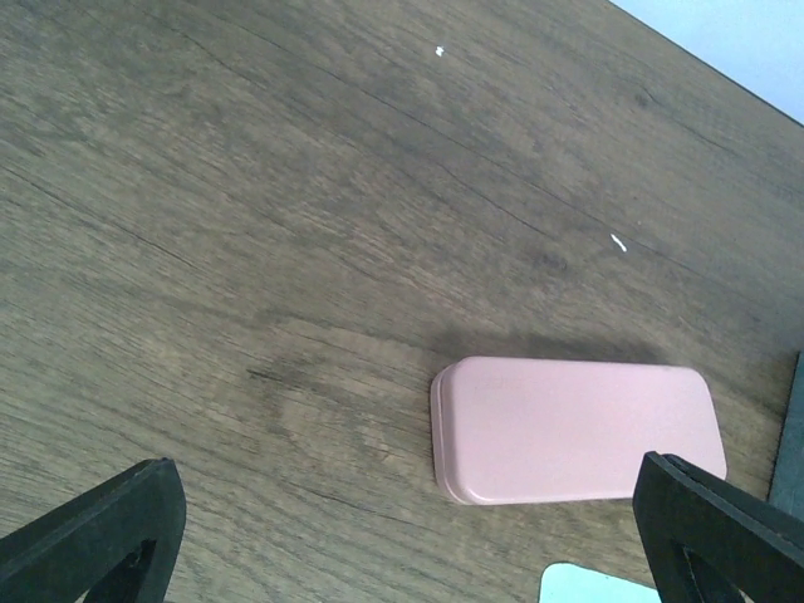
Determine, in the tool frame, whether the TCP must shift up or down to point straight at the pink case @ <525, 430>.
Shift down.

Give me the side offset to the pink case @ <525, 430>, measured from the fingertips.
About 2.2 inches right.

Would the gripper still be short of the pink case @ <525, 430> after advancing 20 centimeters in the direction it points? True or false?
false

